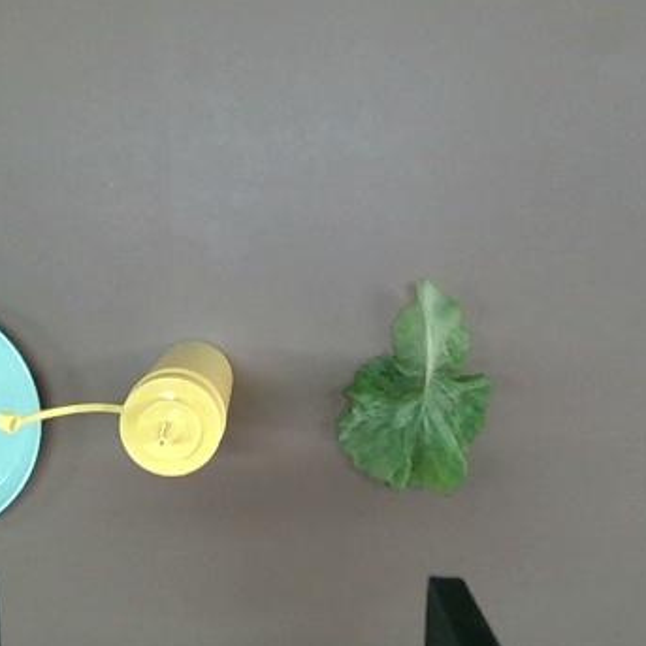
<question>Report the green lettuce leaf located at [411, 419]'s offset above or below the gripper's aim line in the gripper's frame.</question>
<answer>6.2 centimeters down.</answer>
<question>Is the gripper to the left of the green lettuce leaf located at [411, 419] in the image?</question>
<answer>Yes.</answer>
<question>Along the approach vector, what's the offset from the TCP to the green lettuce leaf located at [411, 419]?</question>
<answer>41.9 centimeters.</answer>
